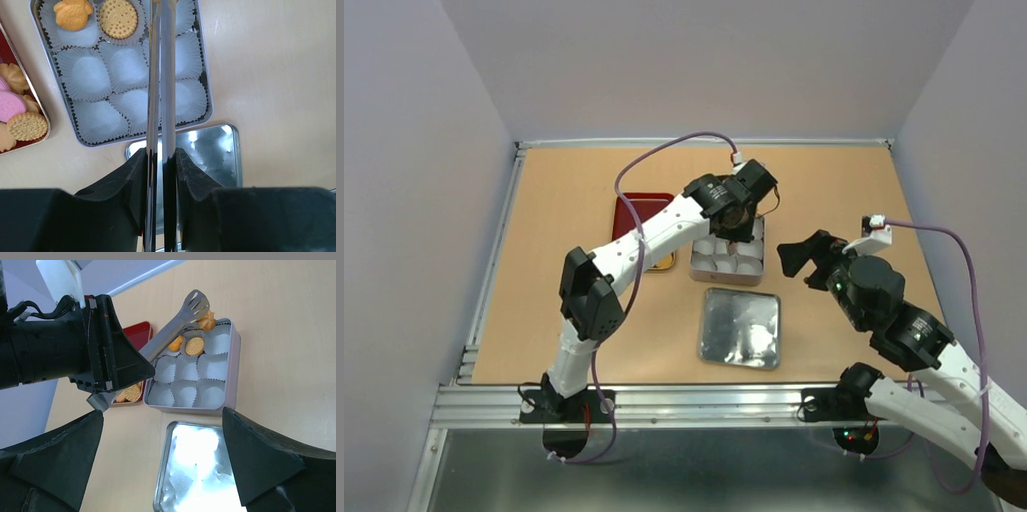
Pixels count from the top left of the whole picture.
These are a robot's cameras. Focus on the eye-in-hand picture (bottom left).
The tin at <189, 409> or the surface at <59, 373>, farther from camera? The tin at <189, 409>.
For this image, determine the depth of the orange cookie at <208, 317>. 14.3 in.
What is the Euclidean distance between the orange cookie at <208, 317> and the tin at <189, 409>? 6.6 in.
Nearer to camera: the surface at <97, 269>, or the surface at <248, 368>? The surface at <248, 368>.
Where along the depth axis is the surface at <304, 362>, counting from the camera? 13.8 in.
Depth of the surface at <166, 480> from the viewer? 16.4 in.
